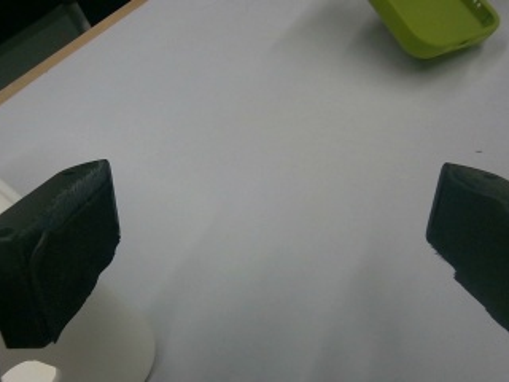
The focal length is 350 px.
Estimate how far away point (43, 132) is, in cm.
31.8
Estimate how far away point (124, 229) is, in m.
0.21
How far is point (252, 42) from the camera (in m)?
0.34
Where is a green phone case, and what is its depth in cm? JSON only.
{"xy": [436, 27], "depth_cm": 23.6}
